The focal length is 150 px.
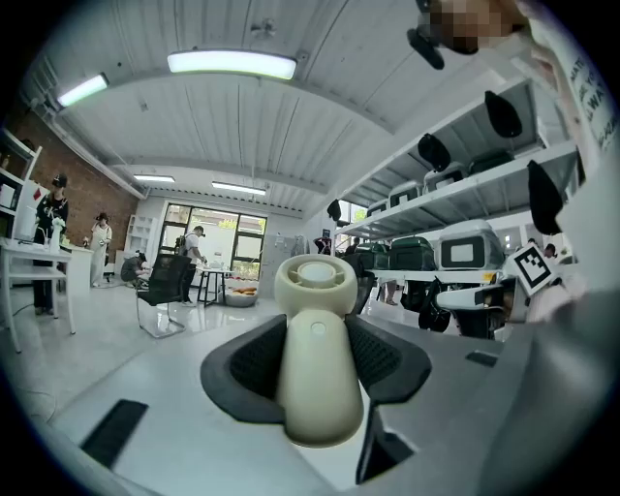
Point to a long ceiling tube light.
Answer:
(231, 64)

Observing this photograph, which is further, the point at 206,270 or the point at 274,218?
the point at 274,218

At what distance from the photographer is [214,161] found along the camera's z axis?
239.3cm

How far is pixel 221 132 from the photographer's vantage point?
1721 millimetres

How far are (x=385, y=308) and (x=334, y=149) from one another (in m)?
2.420

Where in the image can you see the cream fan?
(315, 339)

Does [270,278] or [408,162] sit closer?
[408,162]

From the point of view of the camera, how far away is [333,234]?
1642mm

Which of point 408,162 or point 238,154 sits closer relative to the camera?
point 408,162

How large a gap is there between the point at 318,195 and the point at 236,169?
6.500 feet

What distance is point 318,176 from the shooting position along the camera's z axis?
9.745 ft

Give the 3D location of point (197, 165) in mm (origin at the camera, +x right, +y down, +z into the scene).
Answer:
(-2338, -1631, 2251)

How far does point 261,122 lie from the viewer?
1643mm

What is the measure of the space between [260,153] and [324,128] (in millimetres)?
1241

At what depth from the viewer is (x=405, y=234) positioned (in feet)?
4.637

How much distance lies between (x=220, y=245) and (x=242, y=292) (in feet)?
5.540

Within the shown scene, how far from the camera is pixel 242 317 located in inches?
92.27

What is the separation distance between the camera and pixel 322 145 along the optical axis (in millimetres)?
2097

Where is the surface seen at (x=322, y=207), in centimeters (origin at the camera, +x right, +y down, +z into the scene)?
(22.2, -101.1, 376.0)
